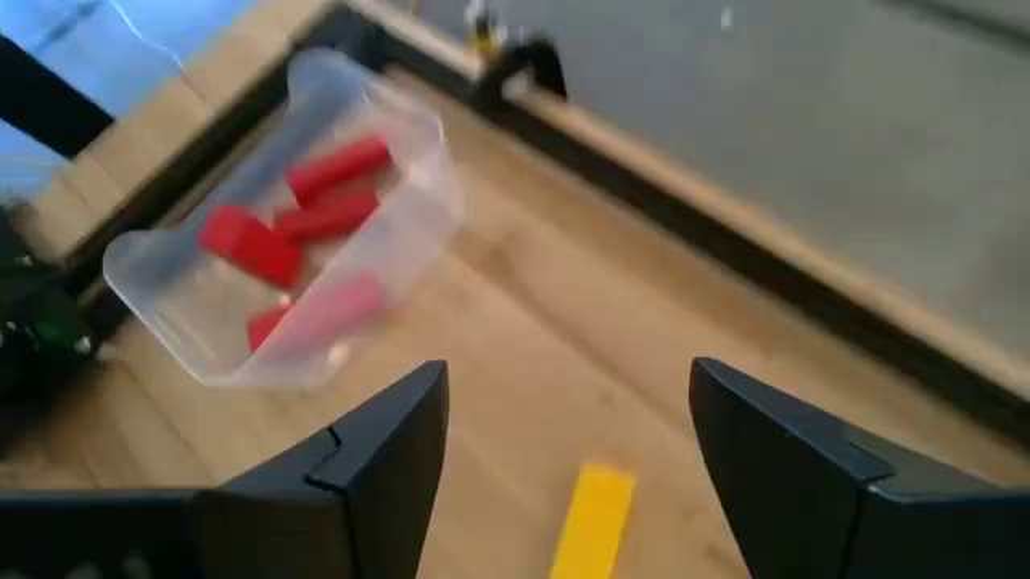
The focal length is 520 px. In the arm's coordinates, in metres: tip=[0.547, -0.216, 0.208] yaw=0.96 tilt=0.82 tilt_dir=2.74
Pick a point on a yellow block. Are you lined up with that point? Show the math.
Yellow block: at (599, 509)
Where the gripper would land if it went straight down: (624, 473)
Error right in the image ~ -0.014 m
Error up in the image ~ -0.018 m
Image right, in the arm's axes = (cos(yaw), sin(yaw)) = (cos(0.96), sin(0.96)) = (0.574, 0.819)
Image up, in the arm's axes = (-sin(yaw), cos(yaw)) = (-0.819, 0.574)
Move = error right * image right + error up * image up = -0.014 * (0.574, 0.819) + (-0.018) * (-0.819, 0.574) = (0.007, -0.022) m
Target = tip + move = (0.547, -0.216) + (0.007, -0.022) = (0.554, -0.238) m
Distance to move = sqrt(0.007**2 + (-0.022)**2) = 0.023 m
Lined up (within 0.02 m)? 0.023 >= 0.02, so no
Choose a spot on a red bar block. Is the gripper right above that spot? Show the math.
Red bar block: at (338, 216)
Where the gripper would land if it went straight down: (624, 473)
Error right in the image ~ -0.188 m
Error up in the image ~ 0.177 m
Image right, in the arm's axes = (cos(yaw), sin(yaw)) = (cos(0.96), sin(0.96)) = (0.574, 0.819)
Image up, in the arm's axes = (-sin(yaw), cos(yaw)) = (-0.819, 0.574)
Move = error right * image right + error up * image up = -0.188 * (0.574, 0.819) + 0.177 * (-0.819, 0.574) = (-0.253, -0.052) m
Target = tip + move = (0.547, -0.216) + (-0.253, -0.052) = (0.294, -0.268) m
Distance to move = sqrt((-0.253)**2 + (-0.052)**2) = 0.258 m
Lined up (within 0.02 m)? 0.258 >= 0.02, so no
